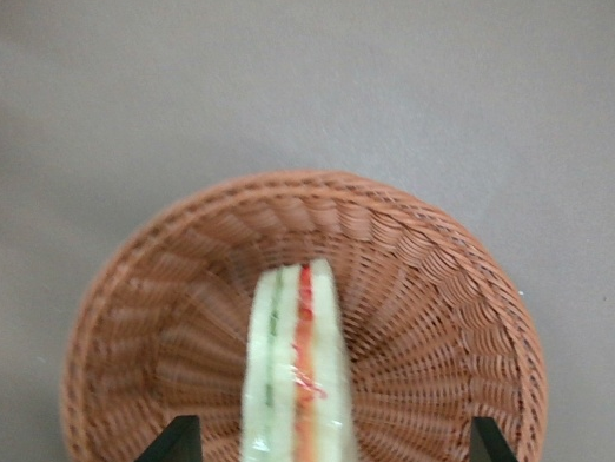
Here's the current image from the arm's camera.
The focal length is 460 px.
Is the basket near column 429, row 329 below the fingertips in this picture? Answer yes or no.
No.

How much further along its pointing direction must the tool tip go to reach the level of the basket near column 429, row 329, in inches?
6 in.

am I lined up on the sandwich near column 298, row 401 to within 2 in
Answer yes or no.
Yes.

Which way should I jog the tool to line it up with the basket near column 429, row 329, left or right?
Right.

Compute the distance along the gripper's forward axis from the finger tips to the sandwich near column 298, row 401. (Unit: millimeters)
67 mm.

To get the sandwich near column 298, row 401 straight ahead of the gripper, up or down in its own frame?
Down.

